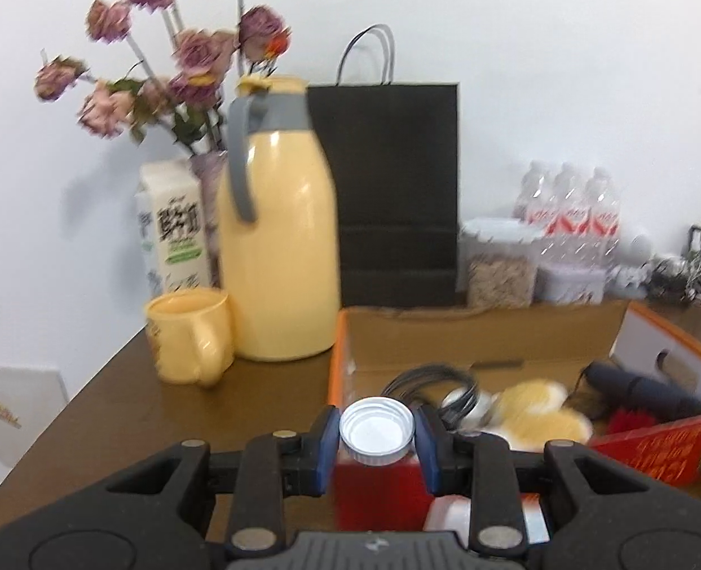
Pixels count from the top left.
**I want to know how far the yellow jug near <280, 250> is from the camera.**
17.4in

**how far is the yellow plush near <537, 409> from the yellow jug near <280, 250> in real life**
11.7in

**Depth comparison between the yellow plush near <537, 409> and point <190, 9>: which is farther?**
point <190, 9>

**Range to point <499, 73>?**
24.4in

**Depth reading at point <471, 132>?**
25.6in

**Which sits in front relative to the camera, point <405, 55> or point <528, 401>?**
point <528, 401>

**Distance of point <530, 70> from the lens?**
24.3in

